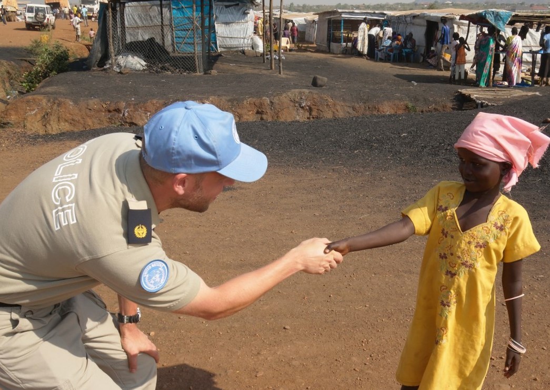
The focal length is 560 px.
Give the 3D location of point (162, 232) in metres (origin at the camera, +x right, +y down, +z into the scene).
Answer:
(-1.23, 0.41, 6.10)

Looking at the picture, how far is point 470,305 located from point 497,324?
1.72 m

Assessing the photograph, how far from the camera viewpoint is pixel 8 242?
2.19m

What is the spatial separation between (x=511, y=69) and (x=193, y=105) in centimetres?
1734

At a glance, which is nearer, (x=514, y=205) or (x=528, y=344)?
(x=514, y=205)

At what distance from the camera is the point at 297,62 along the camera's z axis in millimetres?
25438

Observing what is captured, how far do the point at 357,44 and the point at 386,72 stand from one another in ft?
28.9

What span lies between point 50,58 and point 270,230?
1565cm

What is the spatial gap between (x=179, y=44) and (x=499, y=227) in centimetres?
2277

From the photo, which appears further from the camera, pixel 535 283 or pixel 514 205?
pixel 535 283

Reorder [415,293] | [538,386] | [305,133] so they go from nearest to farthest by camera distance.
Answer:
[538,386]
[415,293]
[305,133]

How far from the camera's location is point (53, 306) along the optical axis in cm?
249

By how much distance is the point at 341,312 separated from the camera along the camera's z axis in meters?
4.34

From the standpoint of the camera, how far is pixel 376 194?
7090 millimetres

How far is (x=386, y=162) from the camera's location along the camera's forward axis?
8.42 meters

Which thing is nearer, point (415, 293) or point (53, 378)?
point (53, 378)

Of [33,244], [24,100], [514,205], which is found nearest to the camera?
[33,244]

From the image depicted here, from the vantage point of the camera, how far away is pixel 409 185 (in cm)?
738

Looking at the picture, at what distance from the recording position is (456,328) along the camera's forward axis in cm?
263

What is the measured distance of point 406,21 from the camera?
2908 centimetres

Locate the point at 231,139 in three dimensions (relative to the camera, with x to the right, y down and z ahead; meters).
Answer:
(-0.18, -0.22, 2.23)

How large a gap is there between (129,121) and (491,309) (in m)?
10.8

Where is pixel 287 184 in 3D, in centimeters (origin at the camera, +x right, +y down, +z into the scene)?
(18, -15, 773)
